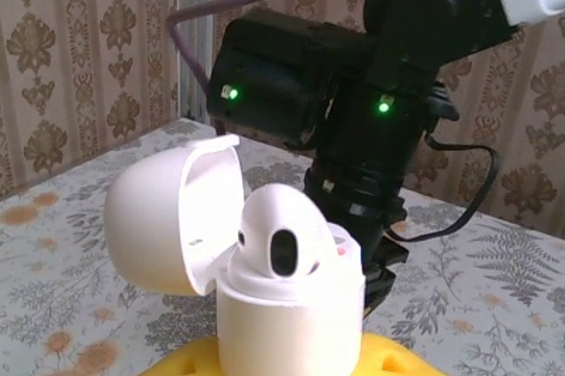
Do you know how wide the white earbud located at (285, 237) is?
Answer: 12 mm
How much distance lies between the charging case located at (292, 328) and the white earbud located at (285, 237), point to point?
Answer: 11 mm
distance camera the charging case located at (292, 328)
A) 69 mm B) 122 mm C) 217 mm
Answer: A
